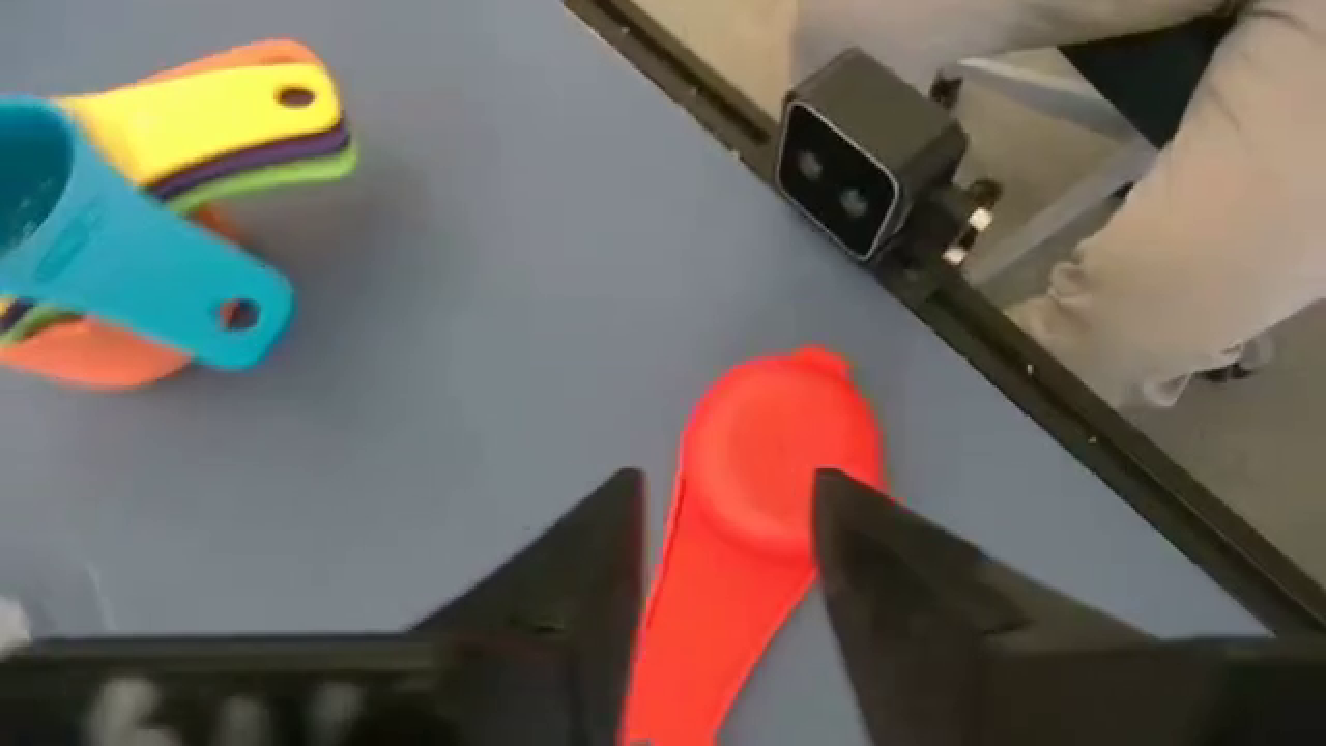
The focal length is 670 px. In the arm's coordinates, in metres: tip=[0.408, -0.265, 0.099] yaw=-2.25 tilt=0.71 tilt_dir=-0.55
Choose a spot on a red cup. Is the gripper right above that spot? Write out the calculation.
Red cup: at (784, 448)
Going straight down, the gripper lands at: (739, 550)
Offset right in the image ≈ 0.014 m
Offset up in the image ≈ 0.028 m
Image right, in the arm's axes = (cos(yaw), sin(yaw)) = (cos(-2.25), sin(-2.25)) = (-0.628, -0.778)
Image up, in the arm's axes = (-sin(yaw), cos(yaw)) = (0.778, -0.628)
Move = offset right × image right + offset up × image up = 0.014 × (-0.628, -0.778) + 0.028 × (0.778, -0.628) = (0.013, -0.028) m
New position = tip + move = (0.408, -0.265) + (0.013, -0.028) = (0.421, -0.293) m
Length of the move = √(0.013² + (-0.028)²) = 0.031 m
Lined up (within 0.02 m)? 0.031 ≥ 0.02, so no
